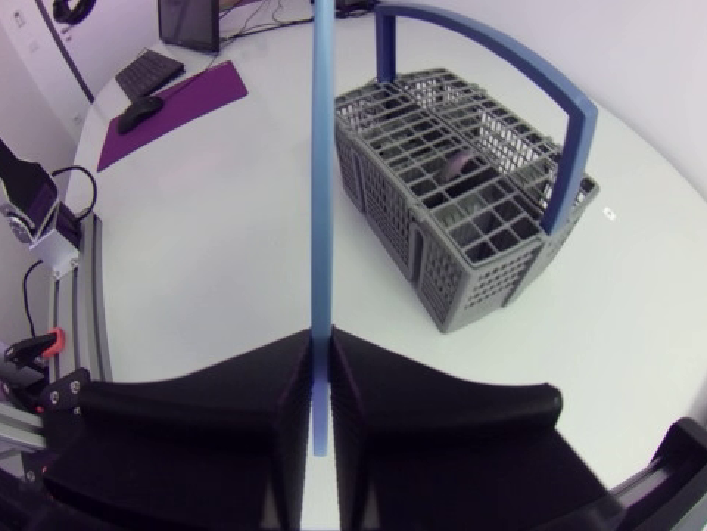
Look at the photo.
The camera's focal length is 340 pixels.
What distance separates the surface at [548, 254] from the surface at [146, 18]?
274.6 centimeters

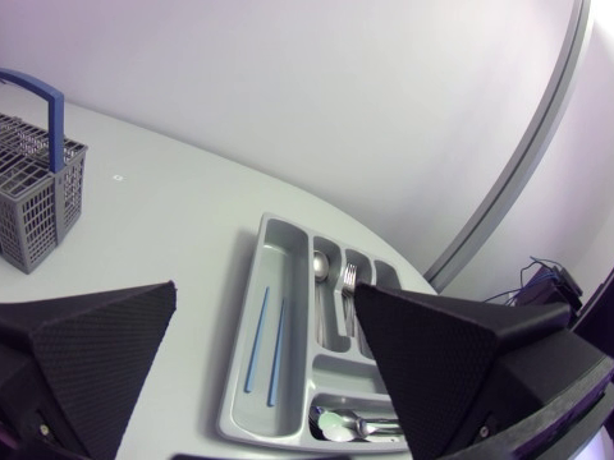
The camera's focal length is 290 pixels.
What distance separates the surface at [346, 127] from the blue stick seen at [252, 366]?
60.7 centimeters

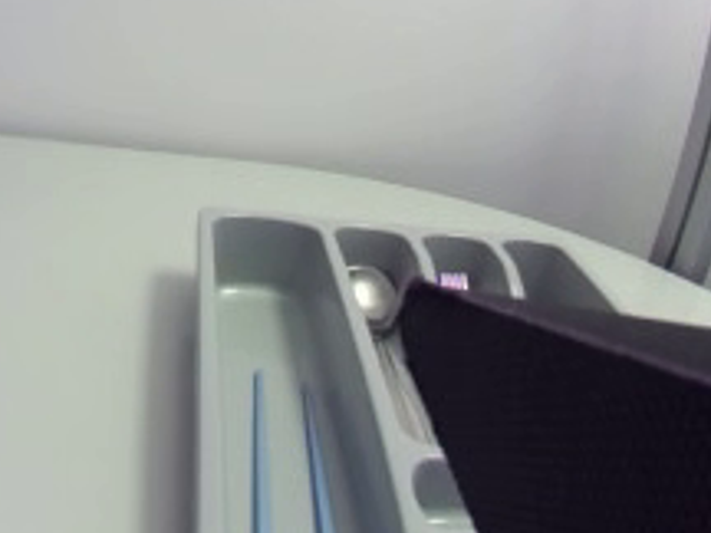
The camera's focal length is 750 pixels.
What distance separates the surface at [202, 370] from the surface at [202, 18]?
49.8 centimeters

